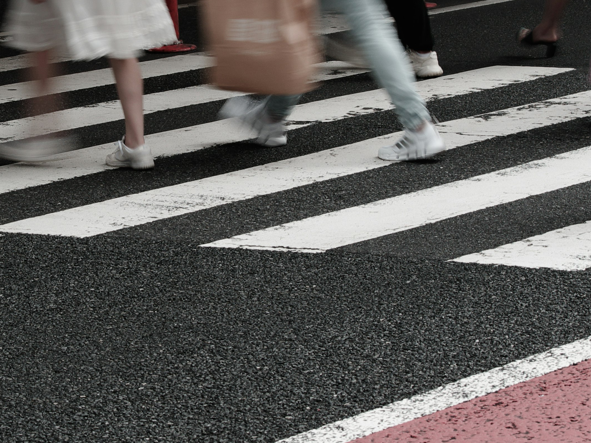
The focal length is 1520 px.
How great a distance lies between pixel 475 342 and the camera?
4198 mm

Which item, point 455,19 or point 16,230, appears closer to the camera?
point 16,230

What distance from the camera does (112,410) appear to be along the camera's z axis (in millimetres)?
3789

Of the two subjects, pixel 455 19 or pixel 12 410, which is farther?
pixel 455 19

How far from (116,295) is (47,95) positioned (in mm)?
2061

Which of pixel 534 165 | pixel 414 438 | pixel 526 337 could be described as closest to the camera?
pixel 414 438

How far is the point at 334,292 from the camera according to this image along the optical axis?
4.69 m

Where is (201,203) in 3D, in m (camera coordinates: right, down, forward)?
(-0.37, -0.07, 5.91)

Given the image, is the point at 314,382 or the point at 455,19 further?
the point at 455,19

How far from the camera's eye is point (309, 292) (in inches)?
185

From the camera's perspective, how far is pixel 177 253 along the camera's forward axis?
5.19 meters

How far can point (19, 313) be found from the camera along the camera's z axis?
15.1 feet

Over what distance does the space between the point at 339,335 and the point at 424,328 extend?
245 mm

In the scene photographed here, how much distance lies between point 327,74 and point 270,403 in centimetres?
515

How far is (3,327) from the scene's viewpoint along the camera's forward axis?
4481mm

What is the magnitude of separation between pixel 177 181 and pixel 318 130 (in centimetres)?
113

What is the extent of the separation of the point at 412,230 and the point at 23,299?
56.4 inches

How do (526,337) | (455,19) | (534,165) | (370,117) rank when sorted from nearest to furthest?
1. (526,337)
2. (534,165)
3. (370,117)
4. (455,19)

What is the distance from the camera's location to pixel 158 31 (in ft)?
20.7

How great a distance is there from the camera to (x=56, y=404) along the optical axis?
383 cm

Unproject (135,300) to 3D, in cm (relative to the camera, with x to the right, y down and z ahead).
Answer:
(-50, 24, 470)

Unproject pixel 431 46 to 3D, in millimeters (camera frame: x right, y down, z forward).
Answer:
(731, -943, 8207)

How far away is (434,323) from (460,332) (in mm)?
102
